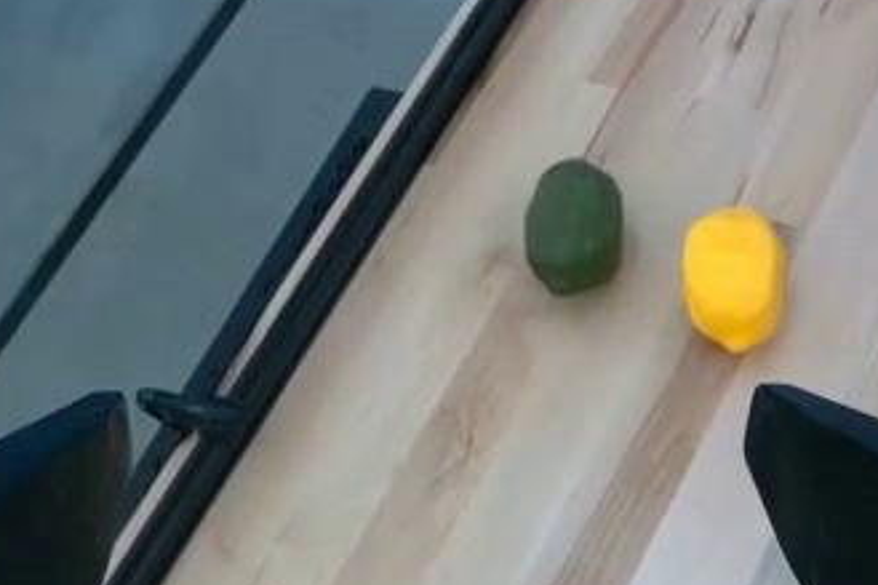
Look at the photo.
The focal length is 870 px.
Input: Next: overall length of the yellow toy lemon. Tell me briefly.
Output: Maybe 0.069 metres.
